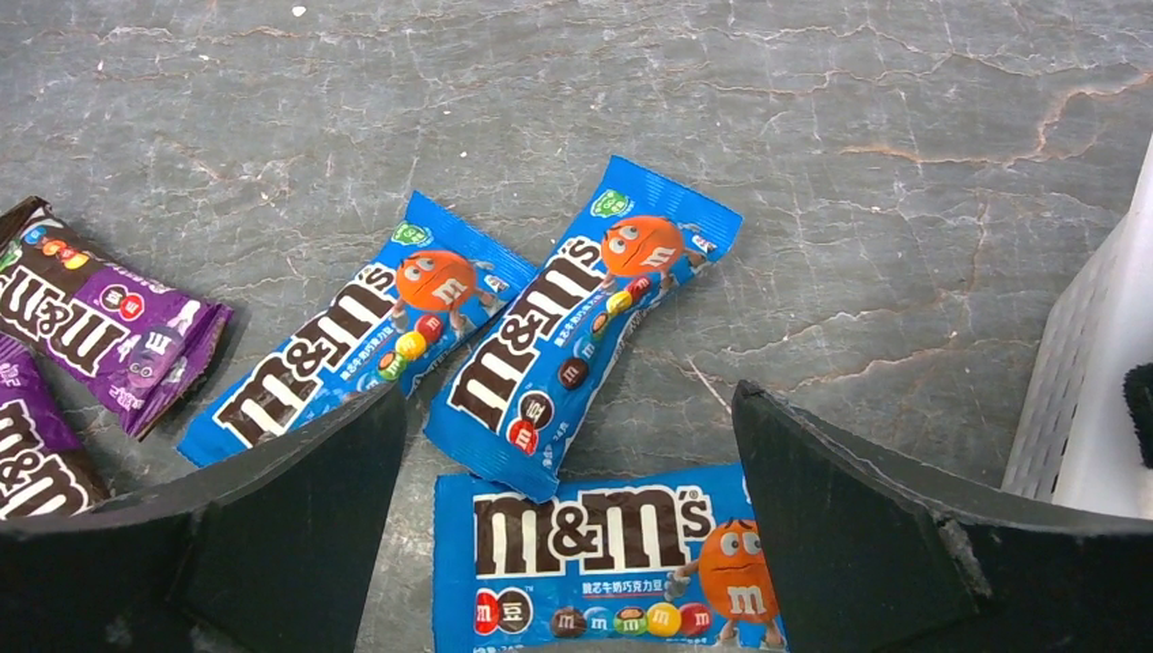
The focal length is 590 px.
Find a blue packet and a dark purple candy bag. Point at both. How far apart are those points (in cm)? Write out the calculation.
Blue packet: at (650, 231), depth ≈ 22.8 cm
Dark purple candy bag: at (117, 327), depth ≈ 24.0 cm
Difference across the image ≈ 22.1 cm
Depth difference = 24.0 - 22.8 = 1.2 cm
Straight-line distance = √(difference across the image² + depth difference²) = √(22.1² + 1.2²) = 22.1 cm
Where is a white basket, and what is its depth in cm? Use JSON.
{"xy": [1074, 468], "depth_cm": 11.0}
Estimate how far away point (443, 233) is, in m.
0.246
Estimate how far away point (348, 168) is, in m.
0.275
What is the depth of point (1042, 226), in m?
0.232
